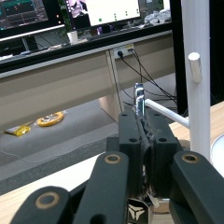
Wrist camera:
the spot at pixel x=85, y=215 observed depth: 0.05m
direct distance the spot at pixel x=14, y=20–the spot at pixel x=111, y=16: 0.83m
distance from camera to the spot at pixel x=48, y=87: 1.56m
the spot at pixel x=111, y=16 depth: 1.88m
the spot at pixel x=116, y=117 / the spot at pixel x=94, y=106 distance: 0.60m
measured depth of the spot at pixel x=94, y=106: 2.57m
